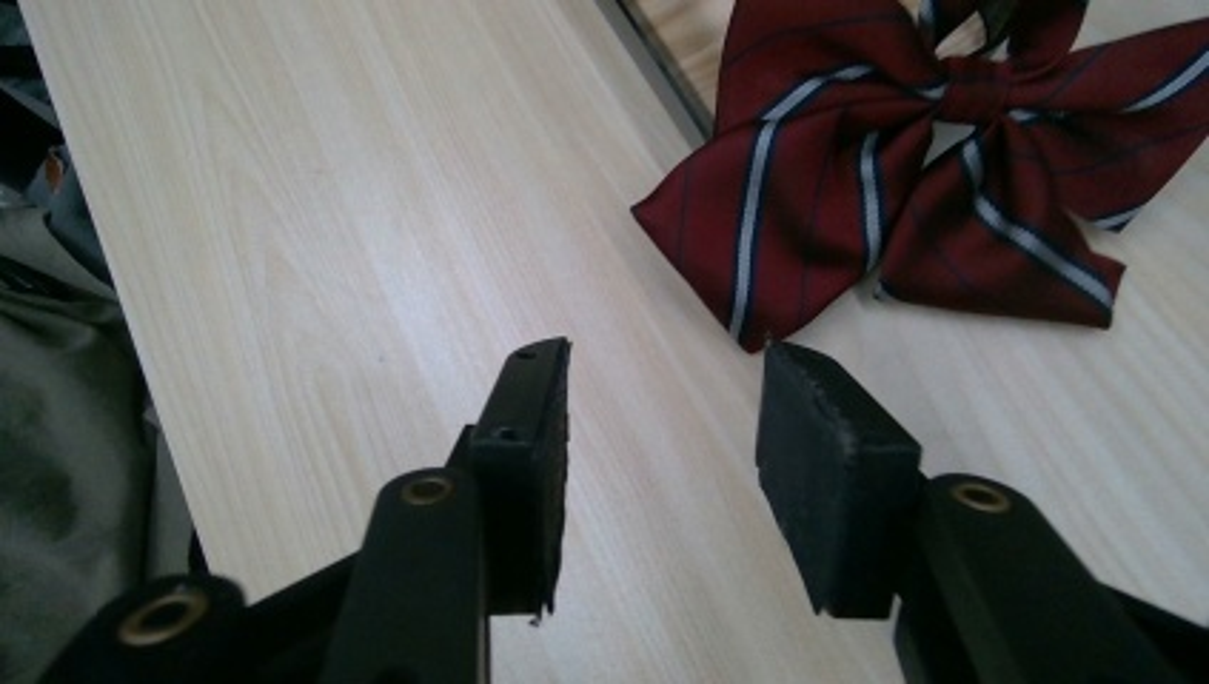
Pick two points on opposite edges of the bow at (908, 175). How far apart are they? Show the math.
Actual size: about 13.6 cm
Edge pixels: (671, 175), (1170, 175)
Size in the image = 1170 - 671 = 499 px
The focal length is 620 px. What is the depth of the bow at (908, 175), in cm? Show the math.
Distance = focal length * actual size / size in the image = 620 * 13.6 / 499 = 16.9 cm
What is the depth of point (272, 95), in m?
0.256
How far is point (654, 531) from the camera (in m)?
0.203
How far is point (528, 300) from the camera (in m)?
0.222
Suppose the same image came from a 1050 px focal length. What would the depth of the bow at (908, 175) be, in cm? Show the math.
Distance = focal length * actual size / size in the image = 1050 * 13.6 / 499 = 28.6 cm
